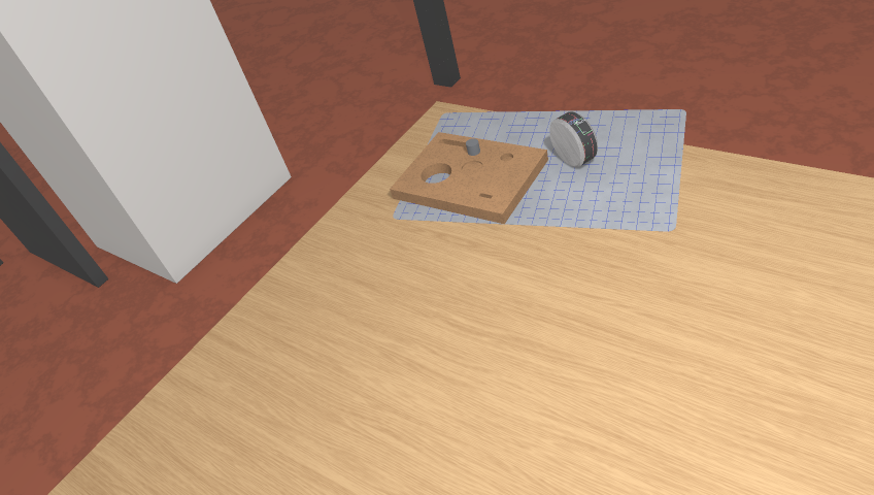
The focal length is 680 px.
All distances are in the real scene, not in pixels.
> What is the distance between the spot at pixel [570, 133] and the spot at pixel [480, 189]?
6 inches
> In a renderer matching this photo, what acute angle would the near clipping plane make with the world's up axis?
42 deg
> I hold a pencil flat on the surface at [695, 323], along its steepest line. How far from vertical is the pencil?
90 deg
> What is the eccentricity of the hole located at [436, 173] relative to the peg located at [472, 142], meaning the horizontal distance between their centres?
3 inches
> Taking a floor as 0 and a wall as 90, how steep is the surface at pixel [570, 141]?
89 deg
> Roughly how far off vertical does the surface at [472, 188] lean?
90 deg
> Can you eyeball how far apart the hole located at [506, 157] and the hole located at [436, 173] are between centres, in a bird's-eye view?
5 inches
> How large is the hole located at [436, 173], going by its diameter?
2 inches
